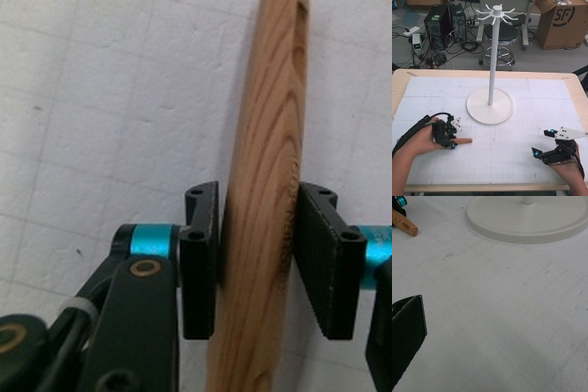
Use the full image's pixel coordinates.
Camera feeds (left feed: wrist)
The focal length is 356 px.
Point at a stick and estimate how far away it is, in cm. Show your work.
Location: (262, 147)
Edges: (227, 192), (295, 200)
Span in pixels = √((295 − 227)² + (200 − 192)²) = 68 px
Physical span ≈ 1.7 cm
Distance from the camera = focal length × physical span ÷ span in pixels = 356 × 1.7 ÷ 68 = 8.9 cm
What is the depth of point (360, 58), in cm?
11.0
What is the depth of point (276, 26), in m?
0.09
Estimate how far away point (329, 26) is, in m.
0.11
